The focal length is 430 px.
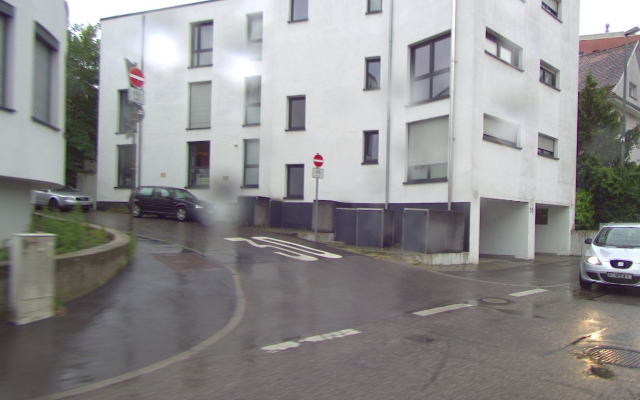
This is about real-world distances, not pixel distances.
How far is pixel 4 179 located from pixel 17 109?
1485 millimetres

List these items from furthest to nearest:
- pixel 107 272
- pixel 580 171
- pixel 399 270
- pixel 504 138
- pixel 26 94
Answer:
pixel 580 171
pixel 504 138
pixel 399 270
pixel 26 94
pixel 107 272

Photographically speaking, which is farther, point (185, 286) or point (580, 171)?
point (580, 171)

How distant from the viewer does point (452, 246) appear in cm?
1301

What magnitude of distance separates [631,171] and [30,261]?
22510 millimetres

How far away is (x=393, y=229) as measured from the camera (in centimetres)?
1583

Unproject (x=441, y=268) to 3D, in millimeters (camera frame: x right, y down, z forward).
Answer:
(3367, 1804, 11745)

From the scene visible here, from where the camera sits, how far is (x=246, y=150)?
20.6 m

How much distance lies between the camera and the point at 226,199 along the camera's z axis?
20621 mm

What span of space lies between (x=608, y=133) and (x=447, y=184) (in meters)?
11.2

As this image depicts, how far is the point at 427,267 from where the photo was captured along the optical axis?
11.5m

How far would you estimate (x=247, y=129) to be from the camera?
2035cm

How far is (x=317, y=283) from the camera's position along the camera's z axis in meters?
8.44

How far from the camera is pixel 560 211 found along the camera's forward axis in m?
19.2

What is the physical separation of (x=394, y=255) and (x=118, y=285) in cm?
776

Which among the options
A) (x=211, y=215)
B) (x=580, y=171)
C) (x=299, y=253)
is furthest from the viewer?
(x=580, y=171)

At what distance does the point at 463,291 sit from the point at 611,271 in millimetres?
3175

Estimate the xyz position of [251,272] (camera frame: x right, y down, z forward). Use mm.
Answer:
(-1398, 1446, 8861)

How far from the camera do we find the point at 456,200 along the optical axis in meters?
14.3

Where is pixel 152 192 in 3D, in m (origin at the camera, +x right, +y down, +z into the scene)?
(-7.34, -0.29, 19.21)

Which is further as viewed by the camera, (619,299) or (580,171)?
(580,171)

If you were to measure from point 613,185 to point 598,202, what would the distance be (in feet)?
4.78

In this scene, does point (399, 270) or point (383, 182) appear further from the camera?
point (383, 182)
